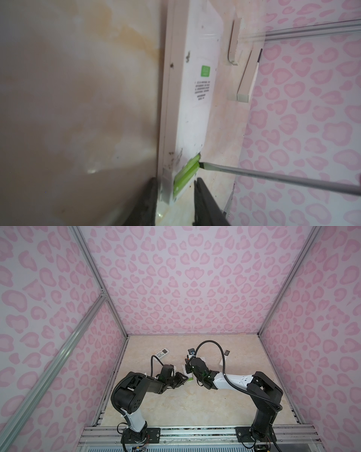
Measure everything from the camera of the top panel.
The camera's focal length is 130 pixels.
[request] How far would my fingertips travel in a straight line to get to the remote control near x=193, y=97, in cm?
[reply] approximately 6.2 centimetres
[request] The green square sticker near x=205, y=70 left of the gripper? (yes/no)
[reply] no
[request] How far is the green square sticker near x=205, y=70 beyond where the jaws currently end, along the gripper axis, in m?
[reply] approximately 0.028 metres
